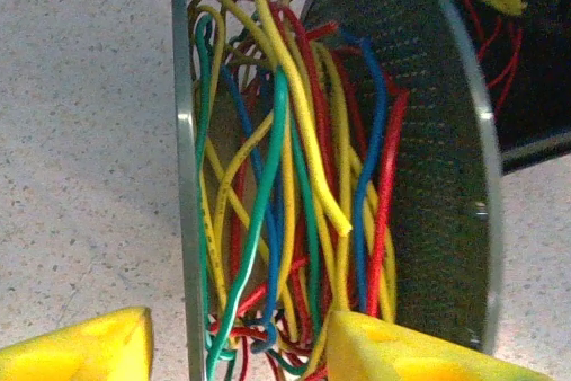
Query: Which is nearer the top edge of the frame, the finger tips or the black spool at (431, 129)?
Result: The black spool at (431, 129).
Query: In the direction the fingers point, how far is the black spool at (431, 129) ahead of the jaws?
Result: 1.5 in.
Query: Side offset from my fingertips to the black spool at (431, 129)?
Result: 1.9 in to the right.
